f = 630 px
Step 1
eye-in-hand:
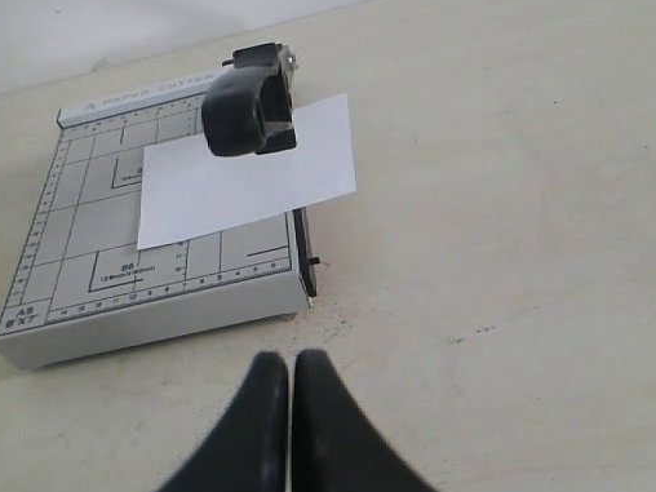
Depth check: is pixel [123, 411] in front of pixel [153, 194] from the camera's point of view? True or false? true
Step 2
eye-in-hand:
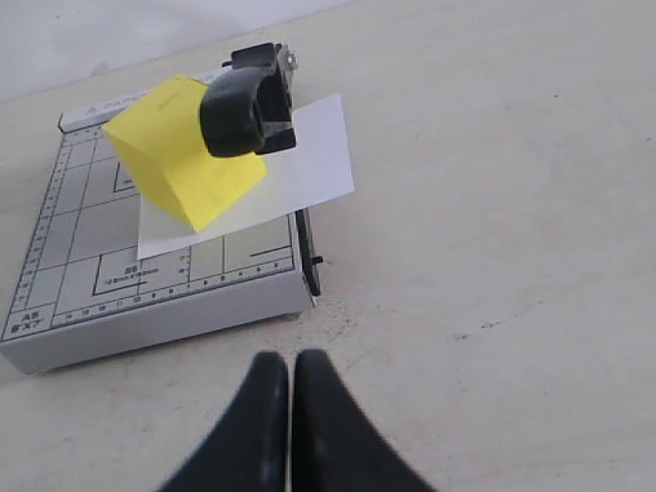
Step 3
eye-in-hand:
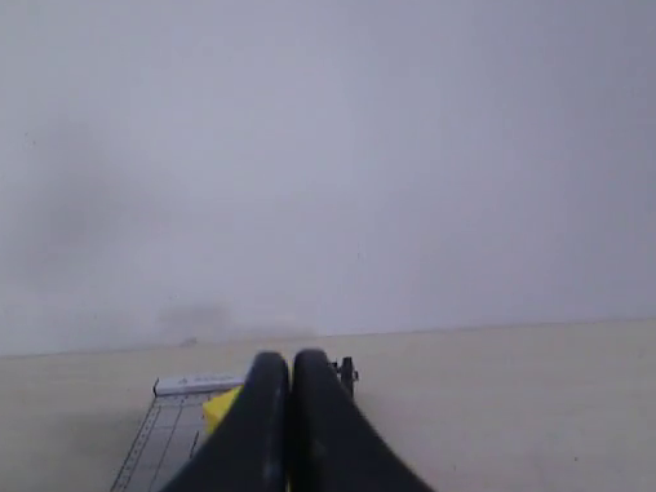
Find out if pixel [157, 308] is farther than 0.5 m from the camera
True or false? true
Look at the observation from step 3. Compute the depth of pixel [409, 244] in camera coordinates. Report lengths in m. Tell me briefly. Depth: 0.694 m.
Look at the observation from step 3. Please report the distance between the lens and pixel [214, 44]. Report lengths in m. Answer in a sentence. I'd estimate 0.622 m.
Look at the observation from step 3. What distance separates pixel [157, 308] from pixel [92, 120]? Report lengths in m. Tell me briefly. Estimated: 0.228 m.
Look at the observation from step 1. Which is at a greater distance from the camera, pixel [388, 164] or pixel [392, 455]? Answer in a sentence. Pixel [388, 164] is deeper.
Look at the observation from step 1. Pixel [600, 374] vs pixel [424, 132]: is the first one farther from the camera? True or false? false
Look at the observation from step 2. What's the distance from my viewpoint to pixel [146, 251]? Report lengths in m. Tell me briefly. About 0.368 m.
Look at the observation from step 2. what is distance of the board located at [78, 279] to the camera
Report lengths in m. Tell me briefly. Maybe 0.367 m.
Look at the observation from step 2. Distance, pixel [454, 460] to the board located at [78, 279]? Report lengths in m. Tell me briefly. About 0.229 m.
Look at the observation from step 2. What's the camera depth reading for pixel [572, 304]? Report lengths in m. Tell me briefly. 0.326 m or so.
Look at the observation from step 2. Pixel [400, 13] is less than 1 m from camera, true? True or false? true
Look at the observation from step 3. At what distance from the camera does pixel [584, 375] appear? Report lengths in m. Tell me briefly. 0.625 m or so.
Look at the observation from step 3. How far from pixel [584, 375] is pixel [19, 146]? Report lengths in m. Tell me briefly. Close to 0.620 m.
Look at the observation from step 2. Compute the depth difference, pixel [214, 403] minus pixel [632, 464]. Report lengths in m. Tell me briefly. Roughly 0.064 m.
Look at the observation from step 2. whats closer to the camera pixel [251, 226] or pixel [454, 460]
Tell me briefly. Pixel [454, 460].
